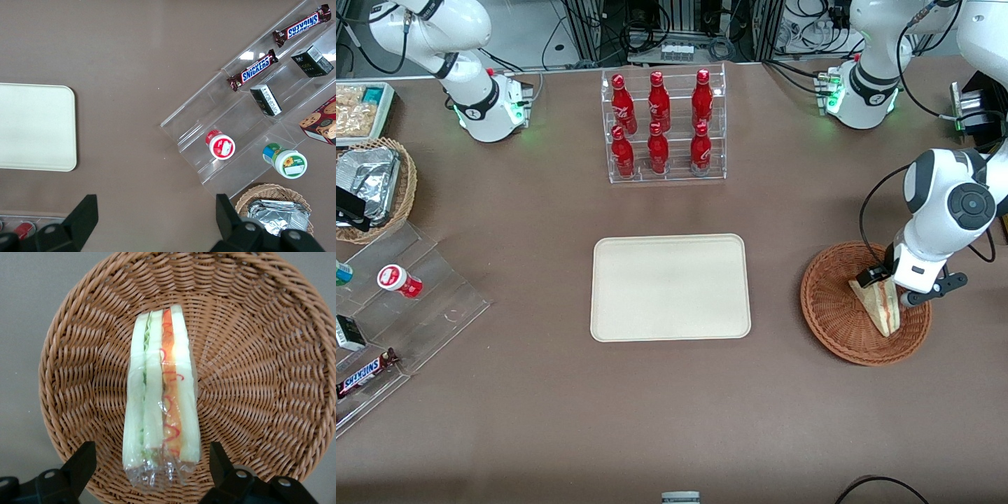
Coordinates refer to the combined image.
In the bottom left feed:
> what is distance of the sandwich at (161, 404) to the camera
Report lengths in cm. A rough figure will do.
Maybe 14 centimetres.
> How far from the camera would you say the surface at (84, 471) is (cm)? A rough figure will do.
Roughly 13 centimetres.
> Give me the direct distance from the surface at (312, 457) to the sandwich at (161, 404). Report lengths in cm. A rough figure will do.
Roughly 17 centimetres in a straight line.
